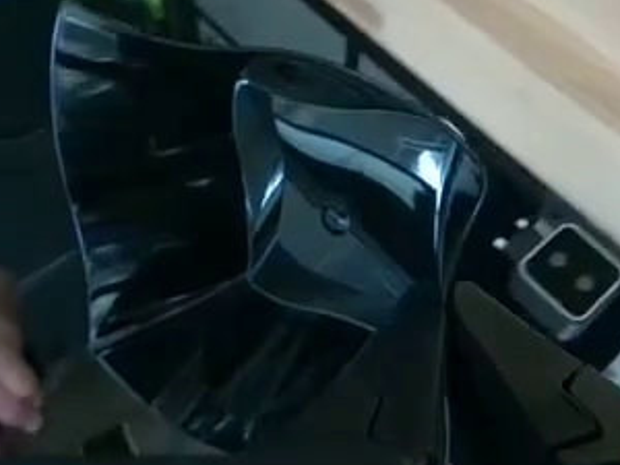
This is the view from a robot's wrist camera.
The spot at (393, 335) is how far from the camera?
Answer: The estimated depth of the spot at (393, 335) from the camera is 8.4 centimeters.
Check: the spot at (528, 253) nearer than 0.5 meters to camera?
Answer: Yes
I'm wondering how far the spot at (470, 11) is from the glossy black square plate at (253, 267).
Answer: From the glossy black square plate at (253, 267) to the spot at (470, 11) it is 24.0 centimeters.
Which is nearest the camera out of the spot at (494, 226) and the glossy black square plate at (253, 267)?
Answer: In this photo, of the spot at (494, 226) and the glossy black square plate at (253, 267), the one closer to the camera is the glossy black square plate at (253, 267).
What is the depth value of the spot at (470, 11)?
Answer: The camera is separated from the spot at (470, 11) by 33.6 centimeters.
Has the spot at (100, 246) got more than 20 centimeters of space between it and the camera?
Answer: No
